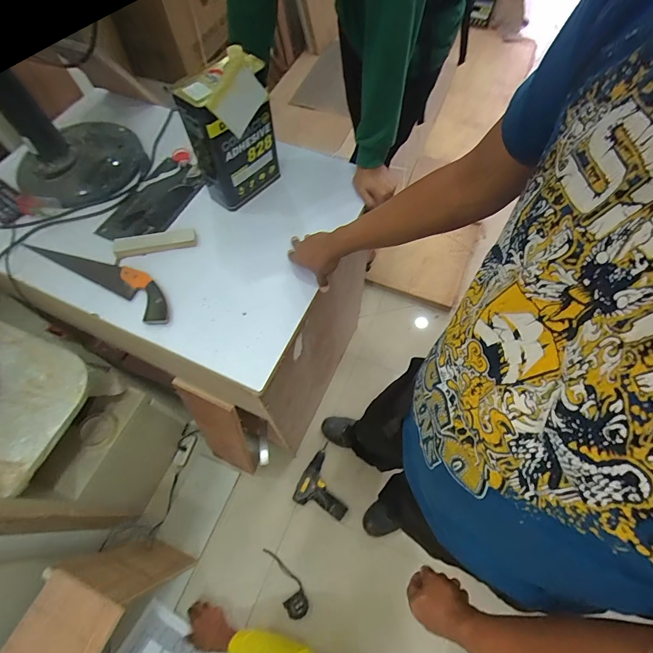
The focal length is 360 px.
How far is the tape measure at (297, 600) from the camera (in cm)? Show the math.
Opposite edges: (269, 549), (295, 620)
Real size ≈ 24.5 cm
Apparent size = sqrt((295 - 269)^2 + (620 - 549)^2) = 76 px
Depth = focal length * real size / apparent size = 360 * 24.5 / 76 = 116.1 cm
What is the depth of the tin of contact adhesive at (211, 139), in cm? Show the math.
Opposite edges: (210, 66), (256, 195)
Real size ≈ 27.6 cm
Apparent size = sqrt((256 - 210)^2 + (195 - 66)^2) = 137 px
Depth = focal length * real size / apparent size = 360 * 27.6 / 137 = 72.5 cm
